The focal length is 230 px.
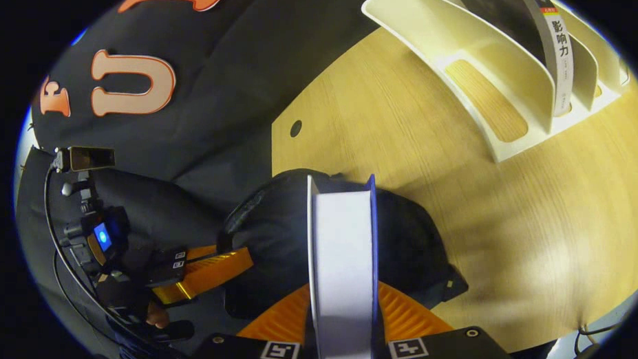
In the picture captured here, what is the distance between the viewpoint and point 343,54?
0.534 metres

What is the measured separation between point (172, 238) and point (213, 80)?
637 mm

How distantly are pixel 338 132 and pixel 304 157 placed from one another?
0.421ft

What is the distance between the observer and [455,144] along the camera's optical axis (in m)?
0.273

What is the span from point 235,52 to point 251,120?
0.323m

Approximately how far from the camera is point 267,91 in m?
0.616

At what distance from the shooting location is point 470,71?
247mm

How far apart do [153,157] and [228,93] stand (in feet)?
1.516

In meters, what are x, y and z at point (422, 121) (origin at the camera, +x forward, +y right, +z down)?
(0.322, 0.167, -0.111)

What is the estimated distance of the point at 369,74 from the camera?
442mm

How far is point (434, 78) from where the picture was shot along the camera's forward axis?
1.016 ft

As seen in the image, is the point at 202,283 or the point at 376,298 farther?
the point at 202,283

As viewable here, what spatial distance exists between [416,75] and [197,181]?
943 millimetres

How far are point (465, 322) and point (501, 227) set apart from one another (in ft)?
0.541

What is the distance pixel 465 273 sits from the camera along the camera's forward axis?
0.733 ft

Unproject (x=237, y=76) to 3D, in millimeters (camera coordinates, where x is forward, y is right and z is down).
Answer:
(518, -227, -323)

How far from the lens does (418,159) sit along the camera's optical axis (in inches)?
12.59

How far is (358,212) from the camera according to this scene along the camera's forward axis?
0.113 m

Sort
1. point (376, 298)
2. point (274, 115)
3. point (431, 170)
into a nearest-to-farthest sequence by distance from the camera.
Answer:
1. point (376, 298)
2. point (431, 170)
3. point (274, 115)

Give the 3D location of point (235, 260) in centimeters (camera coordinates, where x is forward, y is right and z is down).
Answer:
(24.0, -10.4, 11.0)

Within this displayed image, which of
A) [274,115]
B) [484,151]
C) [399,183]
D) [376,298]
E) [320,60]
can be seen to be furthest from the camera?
[274,115]

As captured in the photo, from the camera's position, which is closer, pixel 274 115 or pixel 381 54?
pixel 381 54

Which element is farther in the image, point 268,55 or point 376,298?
point 268,55
